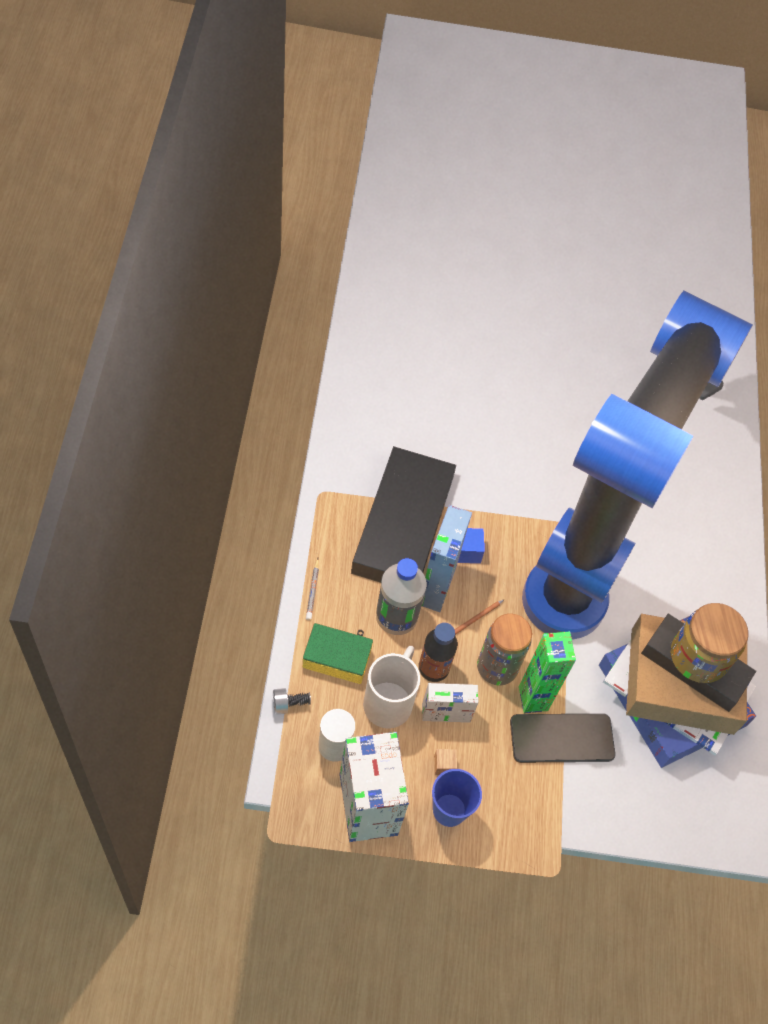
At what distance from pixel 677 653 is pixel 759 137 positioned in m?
2.528

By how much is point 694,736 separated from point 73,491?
985mm

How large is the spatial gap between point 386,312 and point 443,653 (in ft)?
2.380

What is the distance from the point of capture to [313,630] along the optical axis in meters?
1.895

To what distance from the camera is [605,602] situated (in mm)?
1967

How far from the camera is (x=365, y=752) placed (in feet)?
5.525

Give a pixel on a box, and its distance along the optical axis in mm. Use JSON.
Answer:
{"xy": [403, 513], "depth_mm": 2008}

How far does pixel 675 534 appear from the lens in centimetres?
208.3

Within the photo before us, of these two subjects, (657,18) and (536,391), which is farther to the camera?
(657,18)

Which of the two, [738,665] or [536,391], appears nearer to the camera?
[738,665]

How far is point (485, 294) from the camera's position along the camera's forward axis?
90.90 inches

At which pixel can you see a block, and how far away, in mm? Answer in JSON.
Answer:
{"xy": [472, 546], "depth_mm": 1989}

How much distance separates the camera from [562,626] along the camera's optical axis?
1.939 metres

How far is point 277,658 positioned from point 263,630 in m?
0.931

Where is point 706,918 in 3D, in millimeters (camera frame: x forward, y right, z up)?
(2593, 671, -846)

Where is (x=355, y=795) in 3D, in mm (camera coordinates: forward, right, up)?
(1653, -38, -376)

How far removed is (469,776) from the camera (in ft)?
5.777

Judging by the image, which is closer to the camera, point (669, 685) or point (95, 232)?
point (669, 685)

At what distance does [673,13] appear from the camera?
11.868ft
